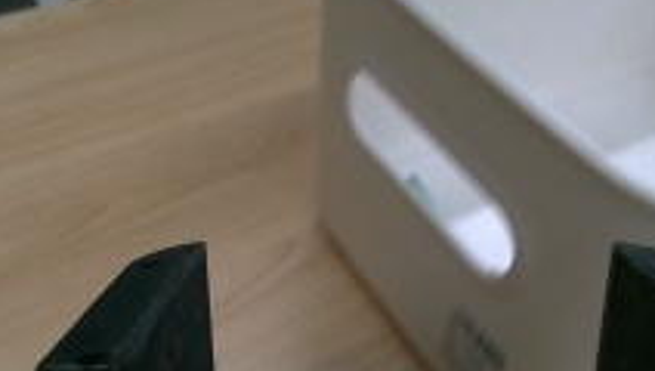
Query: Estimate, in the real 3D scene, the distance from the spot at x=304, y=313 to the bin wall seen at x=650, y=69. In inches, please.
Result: Roughly 10.1 inches
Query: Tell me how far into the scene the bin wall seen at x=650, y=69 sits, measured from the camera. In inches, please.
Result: Roughly 15.5 inches
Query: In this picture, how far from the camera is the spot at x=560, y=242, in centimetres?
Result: Roughly 16.1 centimetres
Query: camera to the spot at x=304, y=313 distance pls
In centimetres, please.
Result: Roughly 28.5 centimetres
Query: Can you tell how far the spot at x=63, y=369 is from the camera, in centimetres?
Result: Roughly 6.6 centimetres
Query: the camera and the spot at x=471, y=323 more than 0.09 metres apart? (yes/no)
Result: Yes
